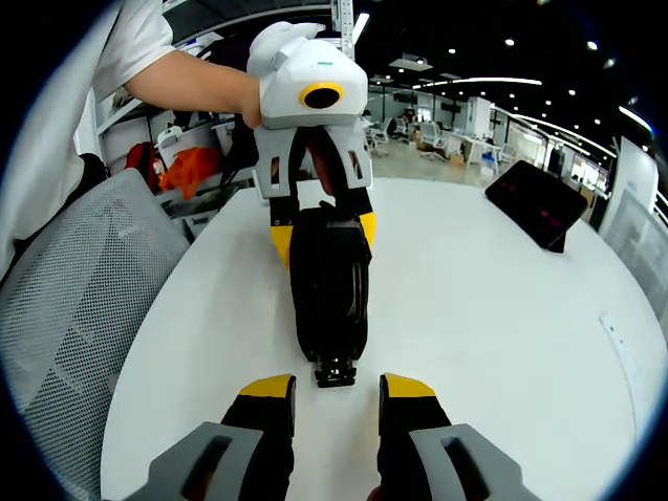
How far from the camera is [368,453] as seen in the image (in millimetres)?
88

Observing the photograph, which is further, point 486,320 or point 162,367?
point 486,320

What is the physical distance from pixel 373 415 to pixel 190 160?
3.745 ft

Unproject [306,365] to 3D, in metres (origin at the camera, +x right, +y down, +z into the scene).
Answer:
(-0.020, 0.083, 0.144)

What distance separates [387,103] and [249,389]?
242.22 inches

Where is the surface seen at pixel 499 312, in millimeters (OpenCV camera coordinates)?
(164, 59, 168)

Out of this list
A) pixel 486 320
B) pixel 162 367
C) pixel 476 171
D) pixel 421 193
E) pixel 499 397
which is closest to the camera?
pixel 499 397

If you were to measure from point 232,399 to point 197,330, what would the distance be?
0.08 meters

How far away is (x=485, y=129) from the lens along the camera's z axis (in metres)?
3.79

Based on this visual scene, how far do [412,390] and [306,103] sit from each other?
17.0cm

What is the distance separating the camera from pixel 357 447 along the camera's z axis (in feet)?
0.30

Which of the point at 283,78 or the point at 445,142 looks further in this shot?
the point at 445,142

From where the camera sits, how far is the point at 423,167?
10.054 ft

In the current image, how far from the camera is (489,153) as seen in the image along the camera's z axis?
326.2 centimetres

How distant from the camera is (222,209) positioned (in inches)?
15.35

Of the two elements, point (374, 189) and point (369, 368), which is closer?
point (369, 368)

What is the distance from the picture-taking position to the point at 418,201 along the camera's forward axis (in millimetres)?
386

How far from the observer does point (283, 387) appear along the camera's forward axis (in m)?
0.09

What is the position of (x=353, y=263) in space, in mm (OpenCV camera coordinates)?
(11, 7, 123)

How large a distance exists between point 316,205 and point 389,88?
592.6cm

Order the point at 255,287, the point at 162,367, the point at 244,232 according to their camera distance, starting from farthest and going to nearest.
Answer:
the point at 244,232 > the point at 255,287 > the point at 162,367

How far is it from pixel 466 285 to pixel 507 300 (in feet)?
0.17

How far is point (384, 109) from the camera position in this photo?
4.78m
